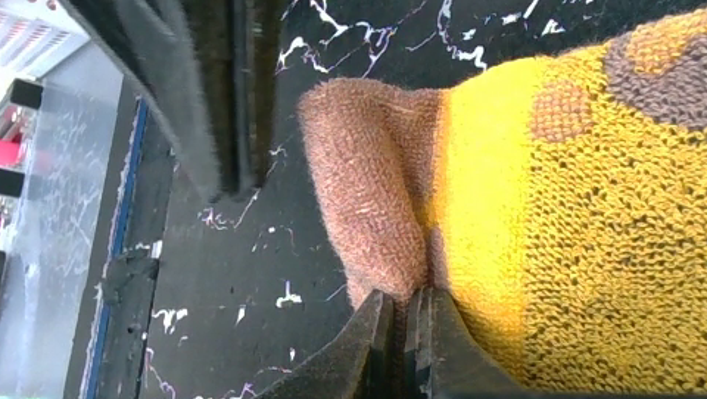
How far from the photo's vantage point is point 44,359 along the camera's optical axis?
49.1 cm

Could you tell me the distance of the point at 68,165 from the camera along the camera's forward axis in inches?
23.09

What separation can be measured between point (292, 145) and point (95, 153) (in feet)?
1.03

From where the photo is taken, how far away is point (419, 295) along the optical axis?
0.452 ft

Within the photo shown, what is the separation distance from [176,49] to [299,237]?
0.10 metres

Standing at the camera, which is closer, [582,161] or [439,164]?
[582,161]

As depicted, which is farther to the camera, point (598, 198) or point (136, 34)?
point (136, 34)

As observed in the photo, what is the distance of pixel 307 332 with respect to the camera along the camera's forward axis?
0.671 ft

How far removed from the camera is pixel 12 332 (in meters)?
0.63

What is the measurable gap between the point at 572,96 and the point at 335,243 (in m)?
0.06

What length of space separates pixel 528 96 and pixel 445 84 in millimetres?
54

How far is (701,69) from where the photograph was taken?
0.313ft

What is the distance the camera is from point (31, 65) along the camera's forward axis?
762 millimetres

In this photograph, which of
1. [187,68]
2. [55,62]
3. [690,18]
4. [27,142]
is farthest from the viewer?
[27,142]

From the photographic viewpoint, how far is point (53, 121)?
70.8 cm

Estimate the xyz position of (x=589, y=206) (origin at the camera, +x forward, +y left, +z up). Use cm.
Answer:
(10.9, -4.2, -0.1)

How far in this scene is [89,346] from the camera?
0.39 meters

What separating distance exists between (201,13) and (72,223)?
0.43 meters

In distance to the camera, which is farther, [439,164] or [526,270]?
[439,164]

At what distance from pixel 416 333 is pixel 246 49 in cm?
6.6

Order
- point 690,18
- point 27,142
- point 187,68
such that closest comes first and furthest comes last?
point 690,18
point 187,68
point 27,142

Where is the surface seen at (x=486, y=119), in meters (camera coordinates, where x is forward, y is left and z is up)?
(0.133, -0.028, 0.017)

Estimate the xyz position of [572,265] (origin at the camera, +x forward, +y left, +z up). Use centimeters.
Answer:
(11.0, -3.9, -1.2)
